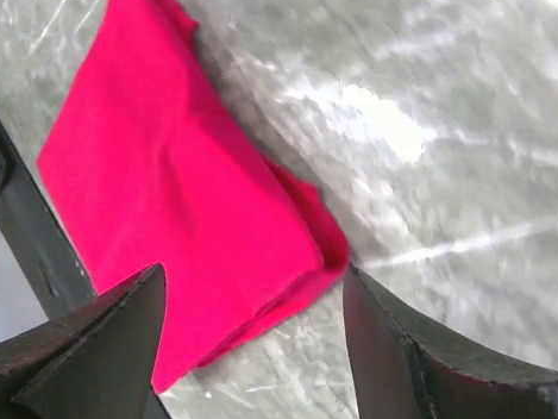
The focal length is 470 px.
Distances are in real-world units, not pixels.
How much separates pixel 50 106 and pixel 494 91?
16.15 inches

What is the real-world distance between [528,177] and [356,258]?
10.3 cm

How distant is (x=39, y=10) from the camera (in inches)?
17.15

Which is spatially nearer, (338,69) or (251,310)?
(338,69)

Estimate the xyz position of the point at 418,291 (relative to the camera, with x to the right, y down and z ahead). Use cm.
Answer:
(7.6, 4.5, 25.7)

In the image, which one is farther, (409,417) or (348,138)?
(348,138)

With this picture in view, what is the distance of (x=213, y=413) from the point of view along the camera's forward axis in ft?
1.299

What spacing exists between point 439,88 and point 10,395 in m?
0.220

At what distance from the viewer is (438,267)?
0.811 feet

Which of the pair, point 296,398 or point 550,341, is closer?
point 550,341

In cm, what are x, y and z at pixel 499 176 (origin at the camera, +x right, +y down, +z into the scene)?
(10.3, -1.5, 22.0)

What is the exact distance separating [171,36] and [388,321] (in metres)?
0.258

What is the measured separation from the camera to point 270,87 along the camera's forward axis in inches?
11.42

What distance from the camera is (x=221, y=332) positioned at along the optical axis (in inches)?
12.93

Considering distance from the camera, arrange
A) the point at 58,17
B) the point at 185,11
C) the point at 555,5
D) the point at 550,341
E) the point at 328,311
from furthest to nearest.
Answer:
the point at 58,17 > the point at 185,11 > the point at 328,311 > the point at 550,341 > the point at 555,5

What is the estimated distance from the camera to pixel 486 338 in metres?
0.239

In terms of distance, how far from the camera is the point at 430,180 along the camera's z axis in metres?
0.241

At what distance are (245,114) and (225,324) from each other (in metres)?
0.144

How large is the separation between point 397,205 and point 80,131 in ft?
0.843

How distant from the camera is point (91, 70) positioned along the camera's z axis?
1.126 feet

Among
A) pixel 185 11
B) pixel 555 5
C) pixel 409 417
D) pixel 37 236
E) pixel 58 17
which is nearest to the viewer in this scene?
pixel 409 417

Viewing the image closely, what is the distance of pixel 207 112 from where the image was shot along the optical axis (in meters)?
0.289

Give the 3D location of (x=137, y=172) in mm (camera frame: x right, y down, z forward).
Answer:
(-102, -27, 336)
